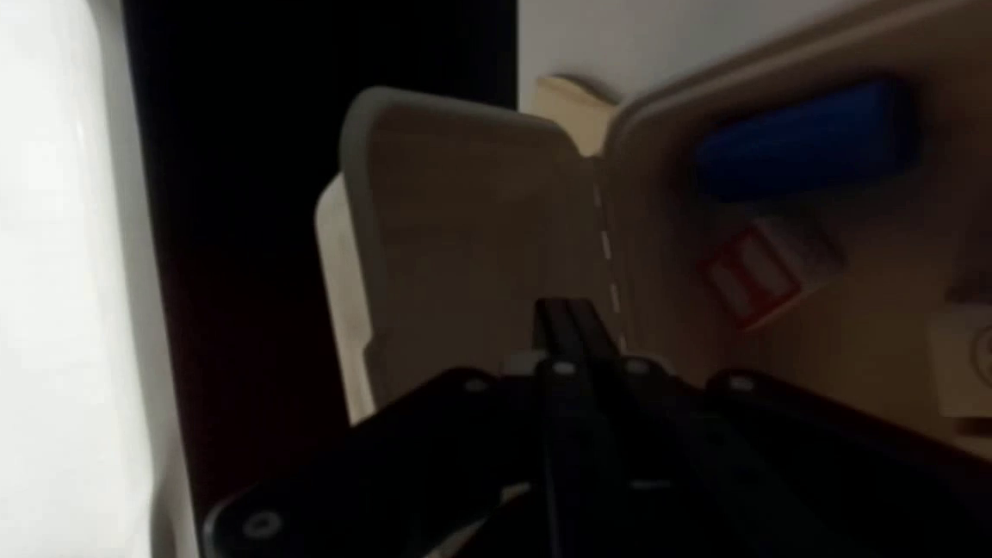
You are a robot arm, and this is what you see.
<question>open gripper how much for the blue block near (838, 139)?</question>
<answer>3.1 cm</answer>
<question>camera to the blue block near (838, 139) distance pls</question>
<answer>20.9 cm</answer>
